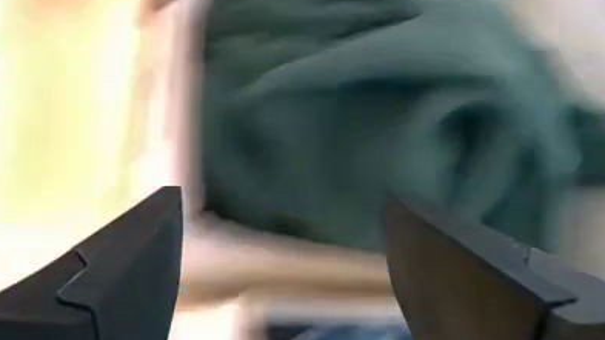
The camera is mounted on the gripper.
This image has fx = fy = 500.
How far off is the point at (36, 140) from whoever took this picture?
It's about 37.4 cm away.

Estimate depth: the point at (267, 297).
Its depth is about 20.2 cm.

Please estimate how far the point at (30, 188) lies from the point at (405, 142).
My estimate is 28.5 cm.

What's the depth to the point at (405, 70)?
It's 24.0 cm away.

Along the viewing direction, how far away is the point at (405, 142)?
The depth is 24.0 cm.

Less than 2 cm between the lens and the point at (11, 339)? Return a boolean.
False

